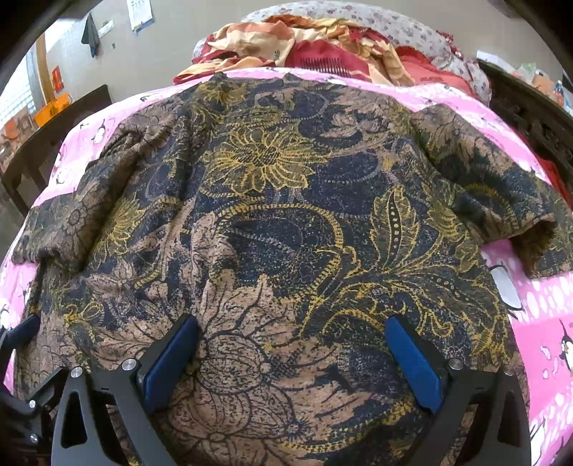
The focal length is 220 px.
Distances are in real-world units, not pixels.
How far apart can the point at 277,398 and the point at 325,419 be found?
2.3cm

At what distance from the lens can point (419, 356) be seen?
0.221 feet

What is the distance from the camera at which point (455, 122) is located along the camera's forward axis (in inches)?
4.77

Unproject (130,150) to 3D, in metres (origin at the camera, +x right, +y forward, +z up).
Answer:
(-0.176, 0.181, 0.115)

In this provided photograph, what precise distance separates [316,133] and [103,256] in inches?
8.09

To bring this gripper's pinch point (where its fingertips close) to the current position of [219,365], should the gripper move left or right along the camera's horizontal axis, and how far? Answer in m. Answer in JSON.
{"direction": "left", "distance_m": 0.032}

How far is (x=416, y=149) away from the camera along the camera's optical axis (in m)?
0.152

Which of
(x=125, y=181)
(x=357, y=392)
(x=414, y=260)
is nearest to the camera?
(x=357, y=392)

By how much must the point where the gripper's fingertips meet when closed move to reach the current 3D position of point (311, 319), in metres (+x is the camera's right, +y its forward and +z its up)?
(0.010, -0.029, 0.005)

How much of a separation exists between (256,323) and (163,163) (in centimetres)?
17.1

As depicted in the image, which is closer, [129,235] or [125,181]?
[129,235]

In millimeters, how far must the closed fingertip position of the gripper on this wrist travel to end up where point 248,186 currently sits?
88

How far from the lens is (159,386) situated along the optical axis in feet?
0.198

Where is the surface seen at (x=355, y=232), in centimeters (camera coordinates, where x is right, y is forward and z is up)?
(4.0, 12.8, 1.2)

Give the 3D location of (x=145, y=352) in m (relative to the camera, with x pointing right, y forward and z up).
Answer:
(-0.057, 0.068, -0.040)

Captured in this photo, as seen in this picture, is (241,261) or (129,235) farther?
(129,235)

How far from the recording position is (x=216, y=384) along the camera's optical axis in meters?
0.082

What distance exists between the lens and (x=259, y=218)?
0.438ft

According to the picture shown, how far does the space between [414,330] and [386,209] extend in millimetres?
81

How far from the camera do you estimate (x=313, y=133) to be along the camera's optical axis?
0.167 m

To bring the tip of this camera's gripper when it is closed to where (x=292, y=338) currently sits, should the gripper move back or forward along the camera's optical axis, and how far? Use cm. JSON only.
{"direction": "back", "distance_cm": 3.4}

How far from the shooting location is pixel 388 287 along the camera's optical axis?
0.108 m

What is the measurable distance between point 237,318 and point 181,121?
21.0 cm

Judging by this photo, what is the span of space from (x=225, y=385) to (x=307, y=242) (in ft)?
0.285

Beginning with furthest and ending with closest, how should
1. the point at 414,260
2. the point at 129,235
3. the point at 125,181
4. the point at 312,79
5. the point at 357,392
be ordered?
1. the point at 312,79
2. the point at 125,181
3. the point at 129,235
4. the point at 414,260
5. the point at 357,392

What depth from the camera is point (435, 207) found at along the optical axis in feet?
0.420

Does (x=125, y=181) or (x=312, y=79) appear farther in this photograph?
(x=312, y=79)
